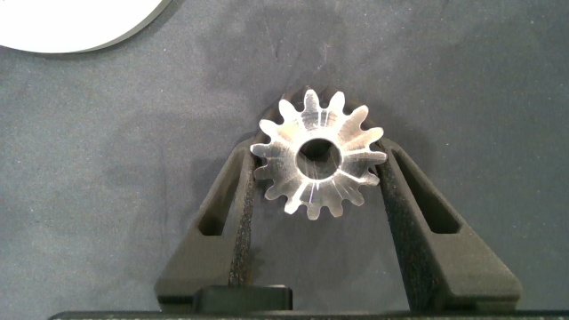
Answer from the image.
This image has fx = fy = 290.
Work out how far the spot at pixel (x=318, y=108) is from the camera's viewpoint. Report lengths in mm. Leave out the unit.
100
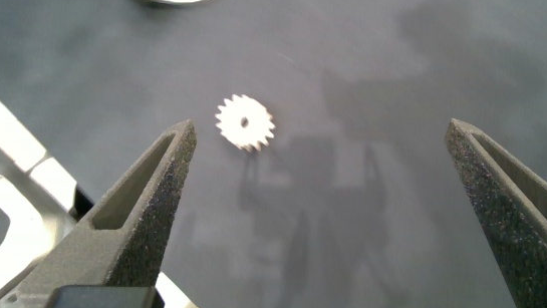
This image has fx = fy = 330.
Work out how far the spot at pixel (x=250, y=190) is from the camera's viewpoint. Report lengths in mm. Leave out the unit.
308
